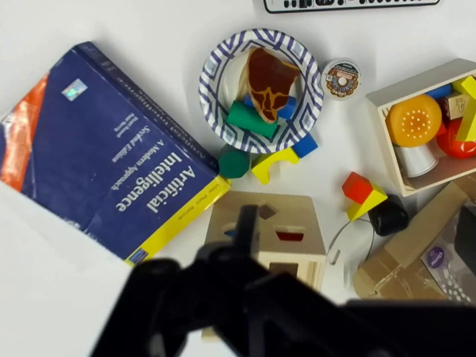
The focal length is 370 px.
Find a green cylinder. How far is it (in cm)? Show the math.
Position in the image: (251, 119)
Edge pixels: (229, 110), (276, 128)
Size in pixels = sqrt((276 - 229)**2 + (128 - 110)**2) = 50 px
Actual size ~ 6.3 cm
Distance = focal length * actual size / size in pixels = 370 * 6.3 / 50 = 46.6 cm
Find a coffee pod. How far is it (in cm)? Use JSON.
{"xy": [342, 79], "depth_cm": 43.8}
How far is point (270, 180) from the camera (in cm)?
54.0
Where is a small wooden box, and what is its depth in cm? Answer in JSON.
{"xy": [428, 80], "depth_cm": 45.5}
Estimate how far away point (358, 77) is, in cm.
43.8
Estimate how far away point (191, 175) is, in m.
0.471
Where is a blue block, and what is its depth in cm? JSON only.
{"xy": [287, 107], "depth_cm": 46.5}
